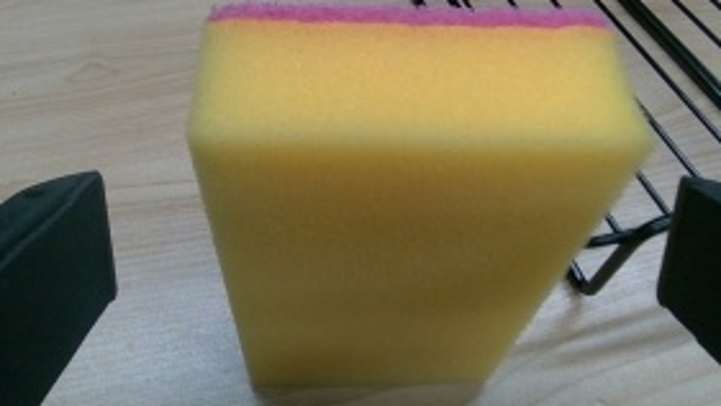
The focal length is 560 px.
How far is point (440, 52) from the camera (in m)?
0.090
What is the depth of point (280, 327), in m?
0.127
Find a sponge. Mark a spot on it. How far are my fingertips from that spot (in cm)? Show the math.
Where the fingertips would meet: at (376, 196), depth ~ 11.4 cm
Sponge: at (422, 140), depth ~ 8.2 cm
Forward = object depth - fingertip depth = 8.2 - 11.4 = -3.2 cm
Right of the fingertips ~ 0.4 cm
Down from the fingertips ~ -1.0 cm
Total distance = sqrt(forward**2 + right**2 + down**2) = sqrt((-3.2)**2 + 0.4**2 + (-1.0)**2) = 3.4 cm
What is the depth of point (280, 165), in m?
0.082
